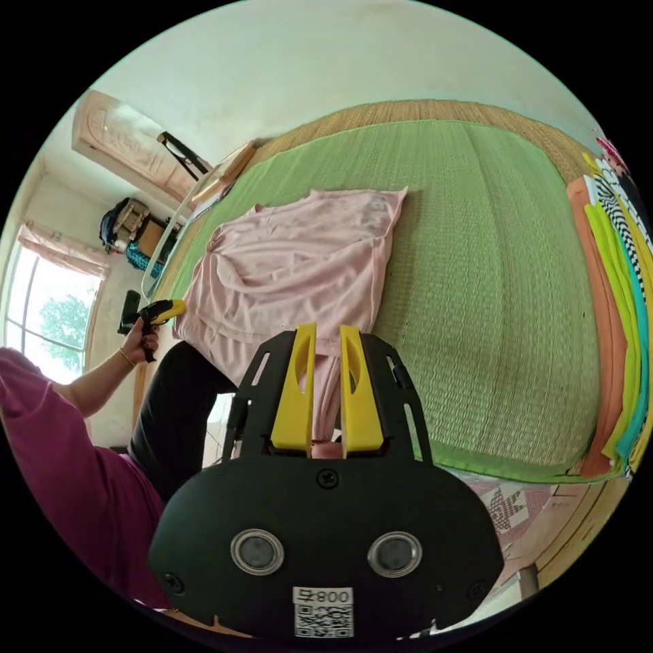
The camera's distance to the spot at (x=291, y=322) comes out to 33 cm.
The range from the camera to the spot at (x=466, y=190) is 26 cm.
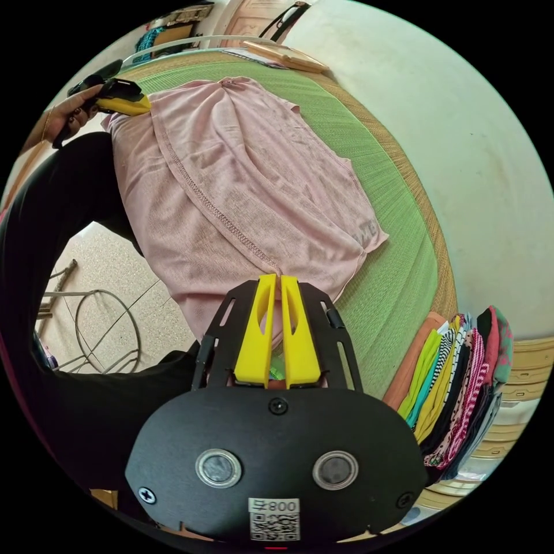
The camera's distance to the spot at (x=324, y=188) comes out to 33 cm.
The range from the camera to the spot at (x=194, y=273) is 21 cm.
